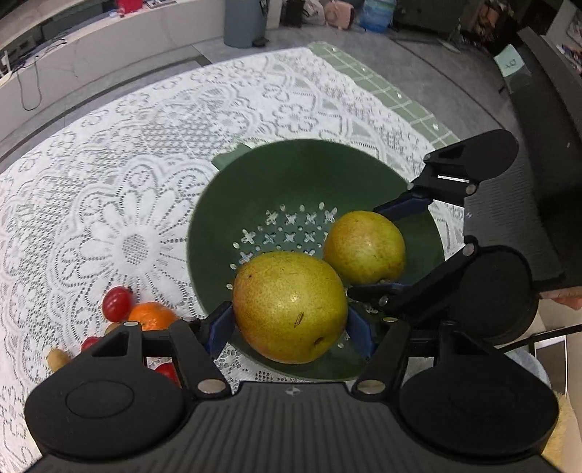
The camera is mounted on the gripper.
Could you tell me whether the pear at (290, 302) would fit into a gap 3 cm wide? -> No.
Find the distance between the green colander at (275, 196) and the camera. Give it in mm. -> 265 mm.
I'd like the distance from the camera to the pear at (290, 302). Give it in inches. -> 4.7 in.
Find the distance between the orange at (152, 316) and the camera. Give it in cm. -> 18.9 cm.
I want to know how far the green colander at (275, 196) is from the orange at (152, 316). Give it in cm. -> 15.9 cm.
